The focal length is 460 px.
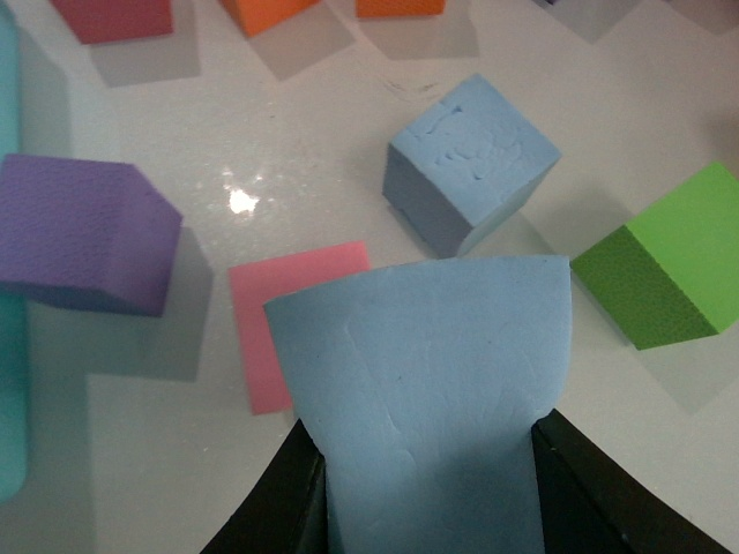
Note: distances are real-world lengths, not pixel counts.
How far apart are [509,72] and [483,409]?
28.1 cm

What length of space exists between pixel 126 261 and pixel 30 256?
0.117 feet

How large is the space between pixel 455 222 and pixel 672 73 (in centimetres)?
21.6

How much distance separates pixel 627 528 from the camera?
0.202 ft

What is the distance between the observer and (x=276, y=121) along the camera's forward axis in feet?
0.938

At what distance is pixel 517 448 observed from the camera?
0.082m

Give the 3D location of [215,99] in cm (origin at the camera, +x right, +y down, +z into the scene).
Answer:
(-9.7, -11.6, 28.9)

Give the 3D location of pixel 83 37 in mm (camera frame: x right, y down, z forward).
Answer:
(-179, -154, 286)

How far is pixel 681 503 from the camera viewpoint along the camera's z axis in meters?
0.232

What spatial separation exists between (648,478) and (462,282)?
224 millimetres

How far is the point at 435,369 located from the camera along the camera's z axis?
7.9cm

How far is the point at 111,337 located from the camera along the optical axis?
0.807 feet

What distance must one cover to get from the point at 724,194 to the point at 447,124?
130 millimetres

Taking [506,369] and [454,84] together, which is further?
[454,84]

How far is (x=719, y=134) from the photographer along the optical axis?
29.1cm

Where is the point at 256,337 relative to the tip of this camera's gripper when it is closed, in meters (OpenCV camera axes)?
(-0.054, 0.000, 0.083)

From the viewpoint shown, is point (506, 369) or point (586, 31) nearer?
point (506, 369)

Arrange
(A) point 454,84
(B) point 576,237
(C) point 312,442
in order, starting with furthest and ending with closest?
(A) point 454,84
(B) point 576,237
(C) point 312,442

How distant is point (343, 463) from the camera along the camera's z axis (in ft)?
0.256

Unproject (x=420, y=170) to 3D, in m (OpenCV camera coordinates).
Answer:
(0.023, -0.051, 0.208)

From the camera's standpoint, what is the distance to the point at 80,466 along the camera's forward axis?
228mm

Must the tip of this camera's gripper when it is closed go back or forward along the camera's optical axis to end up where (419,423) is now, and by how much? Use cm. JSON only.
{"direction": "back", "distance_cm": 2.3}

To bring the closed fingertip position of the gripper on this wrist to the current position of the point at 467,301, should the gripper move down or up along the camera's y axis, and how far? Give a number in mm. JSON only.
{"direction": "up", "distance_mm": 18}

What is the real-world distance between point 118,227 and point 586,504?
0.650ft

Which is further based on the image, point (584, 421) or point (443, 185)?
point (584, 421)

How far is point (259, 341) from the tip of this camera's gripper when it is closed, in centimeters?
9.8

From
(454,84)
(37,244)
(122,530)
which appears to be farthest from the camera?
(454,84)
